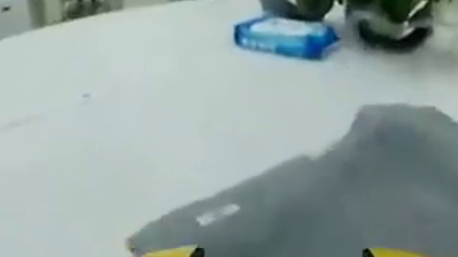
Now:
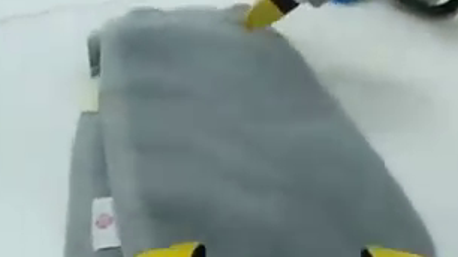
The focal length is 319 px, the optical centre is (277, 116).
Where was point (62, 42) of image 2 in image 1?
[41, 167]
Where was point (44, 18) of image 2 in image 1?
[10, 134]
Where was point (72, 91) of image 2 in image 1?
[79, 237]
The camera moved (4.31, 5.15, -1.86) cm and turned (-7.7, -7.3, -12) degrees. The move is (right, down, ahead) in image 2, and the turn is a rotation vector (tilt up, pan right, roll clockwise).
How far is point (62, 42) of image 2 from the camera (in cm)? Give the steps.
Same point in image 1: (41, 167)
Lens distortion: too large to triangulate
Depth ≈ 28.4 cm
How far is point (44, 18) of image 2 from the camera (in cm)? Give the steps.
Same point in image 1: (10, 134)
Lens distortion: too large to triangulate
Depth ≈ 32.7 cm
